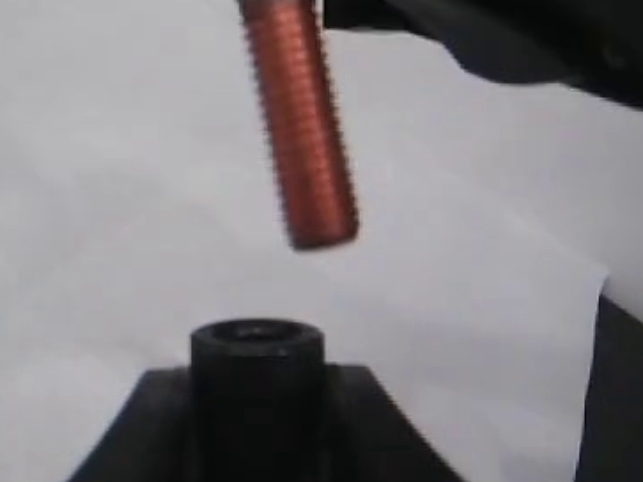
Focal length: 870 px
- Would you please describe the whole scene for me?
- A reddish, screw-like rod hangs down at a slight tilt above a black cylinder with a hole in its top. The cylinder stands in front of a dark, sloping base, and a dark part reaches in from the upper right. Behind them is a plain white surface, with a dark area at the lower right.
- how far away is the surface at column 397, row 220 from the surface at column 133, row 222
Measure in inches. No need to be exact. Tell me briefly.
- About 8 inches apart.
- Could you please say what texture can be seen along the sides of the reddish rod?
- Fine ridges, like screw threads
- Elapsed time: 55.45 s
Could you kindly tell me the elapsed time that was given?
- 55.45 s
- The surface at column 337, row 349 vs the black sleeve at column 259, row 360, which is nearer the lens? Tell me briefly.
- The black sleeve at column 259, row 360, it seems.
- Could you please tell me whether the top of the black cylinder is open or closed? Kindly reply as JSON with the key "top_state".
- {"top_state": "open"}
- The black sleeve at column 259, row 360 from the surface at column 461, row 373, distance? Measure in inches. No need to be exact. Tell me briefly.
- About 18 inches.
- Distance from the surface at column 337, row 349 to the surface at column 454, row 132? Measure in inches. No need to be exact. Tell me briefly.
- About 10 inches apart.
